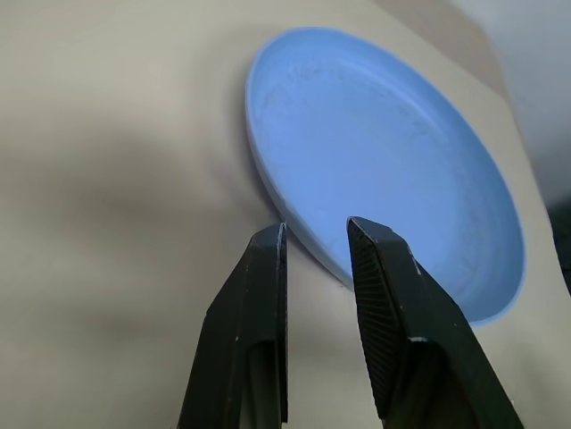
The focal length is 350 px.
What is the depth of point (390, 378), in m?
0.065
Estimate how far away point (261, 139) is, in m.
0.174
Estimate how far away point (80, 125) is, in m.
0.144
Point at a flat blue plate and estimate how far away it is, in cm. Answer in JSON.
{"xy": [393, 171], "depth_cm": 22.8}
